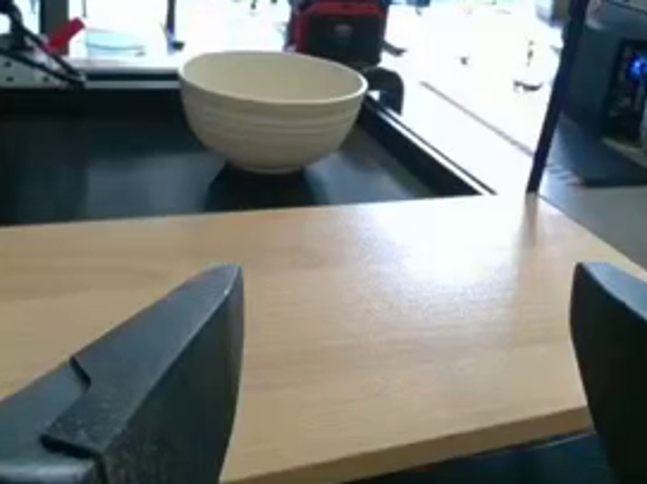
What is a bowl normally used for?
Holding or serving food
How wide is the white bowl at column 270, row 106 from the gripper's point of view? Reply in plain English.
About 0.135 m across.
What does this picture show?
A cream-coloured bowl stands on a dark surface behind a light wooden board, with two dark gripper fingers in the foreground and a bright, cluttered room beyond.
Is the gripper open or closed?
The gripper is open.
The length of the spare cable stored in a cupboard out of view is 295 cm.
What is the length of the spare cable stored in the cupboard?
The spare cable is 295 cm long.
